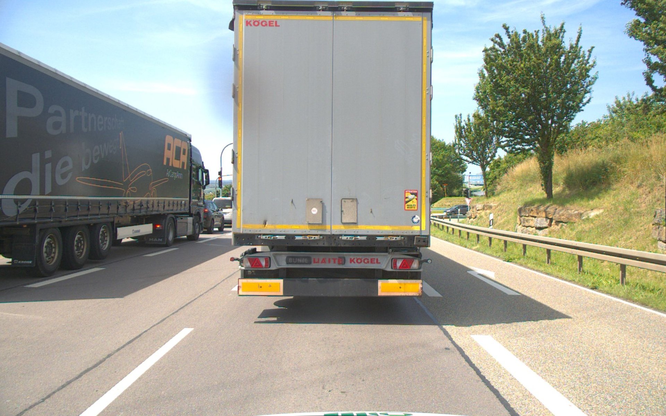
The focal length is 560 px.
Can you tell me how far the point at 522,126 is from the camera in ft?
74.7

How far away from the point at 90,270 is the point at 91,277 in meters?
1.31

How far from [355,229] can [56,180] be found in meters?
7.20

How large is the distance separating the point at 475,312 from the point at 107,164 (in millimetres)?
9773

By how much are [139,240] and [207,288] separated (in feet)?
27.8

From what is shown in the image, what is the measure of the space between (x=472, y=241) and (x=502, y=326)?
57.1 feet

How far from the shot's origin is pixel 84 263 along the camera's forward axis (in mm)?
12613

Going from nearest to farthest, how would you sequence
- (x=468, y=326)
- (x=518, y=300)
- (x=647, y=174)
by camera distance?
(x=468, y=326) → (x=518, y=300) → (x=647, y=174)

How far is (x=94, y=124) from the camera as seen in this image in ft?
42.7

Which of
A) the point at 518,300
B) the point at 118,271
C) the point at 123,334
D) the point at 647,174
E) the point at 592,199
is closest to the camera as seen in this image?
the point at 123,334

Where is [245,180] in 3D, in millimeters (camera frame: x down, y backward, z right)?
(-292, -7203, -1196)

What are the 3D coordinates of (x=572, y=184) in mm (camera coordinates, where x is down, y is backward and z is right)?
(-834, -24650, 10304)

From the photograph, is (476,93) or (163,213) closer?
(163,213)

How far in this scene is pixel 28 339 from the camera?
6.28m

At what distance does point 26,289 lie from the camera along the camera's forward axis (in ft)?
32.1

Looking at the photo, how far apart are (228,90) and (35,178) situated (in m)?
5.52

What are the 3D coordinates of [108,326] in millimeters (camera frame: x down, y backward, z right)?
(1434, -6929, -2849)

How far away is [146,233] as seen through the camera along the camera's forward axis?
16.9 metres

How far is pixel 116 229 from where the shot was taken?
14.4 metres

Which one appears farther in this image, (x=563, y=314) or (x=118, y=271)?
(x=118, y=271)

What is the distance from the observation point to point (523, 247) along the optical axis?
20.8 m

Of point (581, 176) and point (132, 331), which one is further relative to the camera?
point (581, 176)

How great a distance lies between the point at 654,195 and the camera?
59.5 feet
